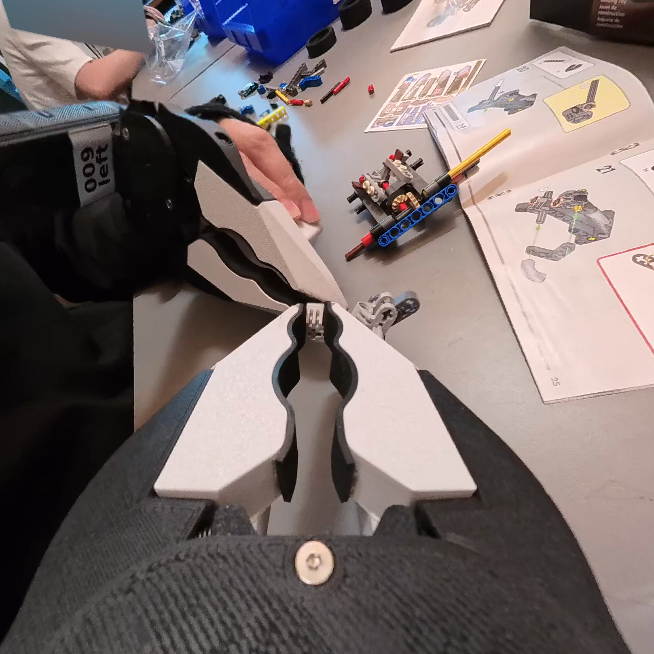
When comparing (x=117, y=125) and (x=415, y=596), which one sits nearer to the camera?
(x=415, y=596)

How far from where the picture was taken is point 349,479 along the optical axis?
7.2cm

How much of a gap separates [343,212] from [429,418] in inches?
8.89

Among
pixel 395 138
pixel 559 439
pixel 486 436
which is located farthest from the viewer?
pixel 395 138

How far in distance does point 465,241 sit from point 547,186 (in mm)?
52

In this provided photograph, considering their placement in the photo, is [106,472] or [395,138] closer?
[106,472]

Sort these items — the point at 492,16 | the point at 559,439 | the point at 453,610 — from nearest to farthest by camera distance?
the point at 453,610
the point at 559,439
the point at 492,16

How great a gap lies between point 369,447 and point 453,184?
18.5cm

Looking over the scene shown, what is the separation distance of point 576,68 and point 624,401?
0.226m

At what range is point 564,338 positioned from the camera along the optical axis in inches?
6.14

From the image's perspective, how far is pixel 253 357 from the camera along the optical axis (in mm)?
98

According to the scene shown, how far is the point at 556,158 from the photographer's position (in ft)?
0.672

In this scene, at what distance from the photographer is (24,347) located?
0.775ft

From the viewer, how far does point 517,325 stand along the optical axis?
167 mm

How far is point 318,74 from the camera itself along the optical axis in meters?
0.432

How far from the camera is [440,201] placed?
0.696 feet

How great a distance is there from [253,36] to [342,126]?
0.927 ft

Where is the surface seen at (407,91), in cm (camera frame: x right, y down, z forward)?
(7.7, -22.6, 32.4)

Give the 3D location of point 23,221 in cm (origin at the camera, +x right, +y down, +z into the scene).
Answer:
(-14.3, -5.0, 14.9)

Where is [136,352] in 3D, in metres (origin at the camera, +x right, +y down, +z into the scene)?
(-0.177, 0.024, 0.294)

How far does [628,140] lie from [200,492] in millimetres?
271

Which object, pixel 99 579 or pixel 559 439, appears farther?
pixel 559 439

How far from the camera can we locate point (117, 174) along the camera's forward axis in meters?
0.193
